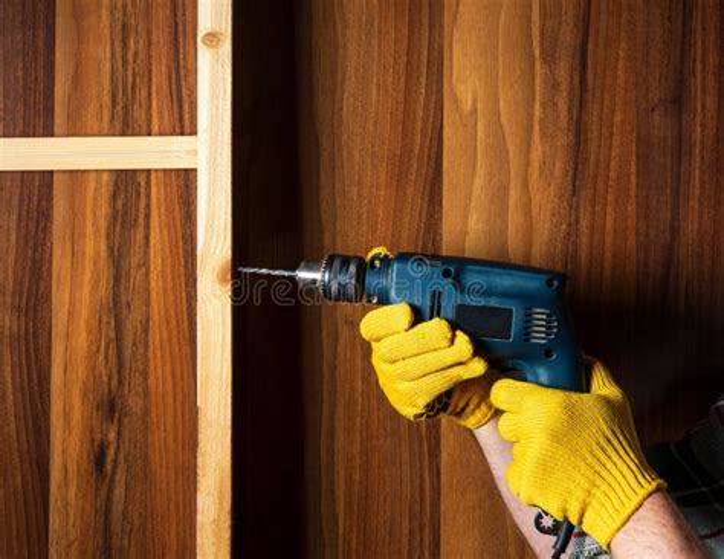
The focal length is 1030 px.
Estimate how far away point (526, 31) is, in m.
1.065
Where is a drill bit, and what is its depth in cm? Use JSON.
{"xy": [268, 272], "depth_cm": 91.7}
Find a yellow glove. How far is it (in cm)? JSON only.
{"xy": [576, 452], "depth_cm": 88.6}
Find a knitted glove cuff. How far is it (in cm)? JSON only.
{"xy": [622, 500], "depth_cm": 86.7}
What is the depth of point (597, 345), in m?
1.085
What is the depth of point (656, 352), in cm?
107.9
